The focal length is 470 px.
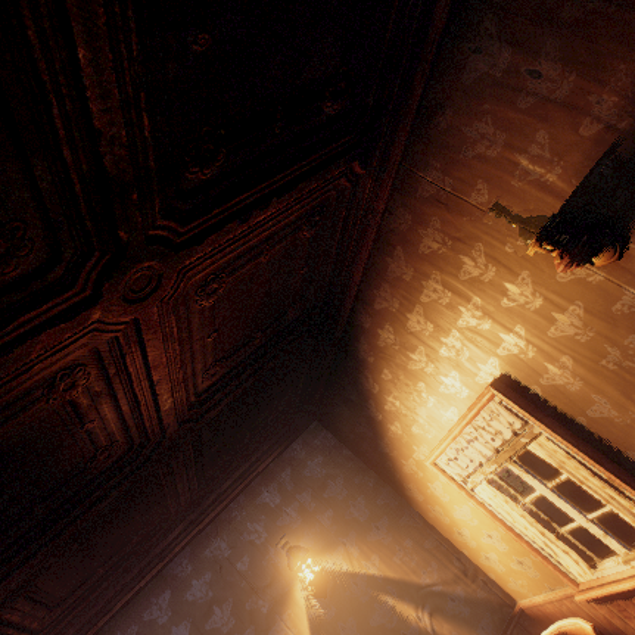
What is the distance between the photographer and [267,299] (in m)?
3.36

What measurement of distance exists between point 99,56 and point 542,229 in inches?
98.0

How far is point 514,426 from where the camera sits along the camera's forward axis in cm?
384

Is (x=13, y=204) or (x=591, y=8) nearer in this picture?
(x=13, y=204)

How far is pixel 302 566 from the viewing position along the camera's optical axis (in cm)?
502

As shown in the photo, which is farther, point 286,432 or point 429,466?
point 286,432

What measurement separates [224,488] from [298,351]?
2049 mm

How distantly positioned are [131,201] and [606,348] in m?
2.83

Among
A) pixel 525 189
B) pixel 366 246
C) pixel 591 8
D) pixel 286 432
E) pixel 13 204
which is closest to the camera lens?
pixel 13 204

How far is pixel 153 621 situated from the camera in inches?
183

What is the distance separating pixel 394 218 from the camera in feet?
11.6

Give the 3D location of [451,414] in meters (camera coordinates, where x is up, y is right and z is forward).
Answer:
(-0.85, 1.17, 4.36)

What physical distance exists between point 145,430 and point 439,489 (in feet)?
11.0

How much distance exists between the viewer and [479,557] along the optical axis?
5406mm

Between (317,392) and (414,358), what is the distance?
1689 mm

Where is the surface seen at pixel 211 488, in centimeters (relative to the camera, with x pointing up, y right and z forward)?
(-189, -120, 520)

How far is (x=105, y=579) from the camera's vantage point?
14.2 feet

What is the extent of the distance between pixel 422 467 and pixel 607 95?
153 inches

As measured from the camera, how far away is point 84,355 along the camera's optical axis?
7.08 ft

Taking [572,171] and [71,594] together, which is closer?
[572,171]

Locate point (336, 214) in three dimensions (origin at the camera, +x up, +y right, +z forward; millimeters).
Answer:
(747, 123, 3395)

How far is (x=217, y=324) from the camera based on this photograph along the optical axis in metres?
3.01

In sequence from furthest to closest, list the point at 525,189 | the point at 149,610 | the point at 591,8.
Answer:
the point at 149,610 → the point at 525,189 → the point at 591,8
